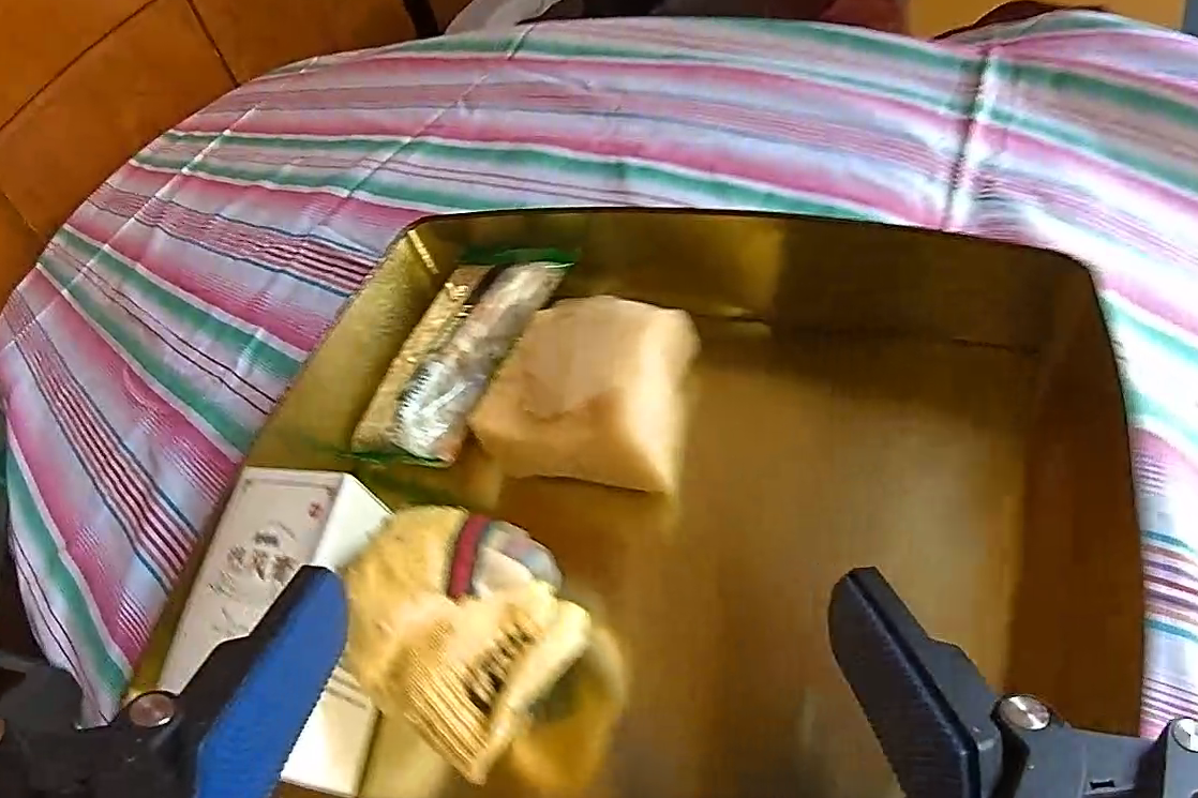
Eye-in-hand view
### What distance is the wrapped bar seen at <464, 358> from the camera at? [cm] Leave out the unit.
24

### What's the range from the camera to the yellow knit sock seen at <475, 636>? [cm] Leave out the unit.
16

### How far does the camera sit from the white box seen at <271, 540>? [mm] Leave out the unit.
187

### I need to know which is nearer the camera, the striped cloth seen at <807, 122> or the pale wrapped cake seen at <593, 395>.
pale wrapped cake

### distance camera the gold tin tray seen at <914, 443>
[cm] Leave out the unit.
21

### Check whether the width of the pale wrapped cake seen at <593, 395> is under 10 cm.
Yes.

